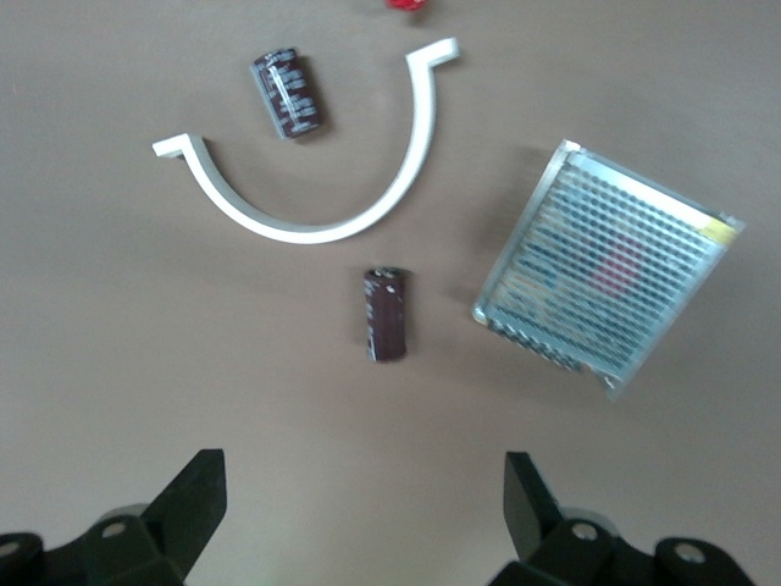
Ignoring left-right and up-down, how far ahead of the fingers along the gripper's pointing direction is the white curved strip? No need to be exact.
About 12 centimetres.
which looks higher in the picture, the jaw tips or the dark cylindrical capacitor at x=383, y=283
The dark cylindrical capacitor at x=383, y=283.
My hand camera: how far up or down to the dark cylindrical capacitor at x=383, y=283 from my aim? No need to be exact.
6 centimetres up.
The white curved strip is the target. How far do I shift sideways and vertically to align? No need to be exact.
3 centimetres to the right and 19 centimetres up.
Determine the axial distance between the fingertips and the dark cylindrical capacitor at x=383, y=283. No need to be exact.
About 16 centimetres.
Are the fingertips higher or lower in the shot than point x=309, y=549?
Higher.
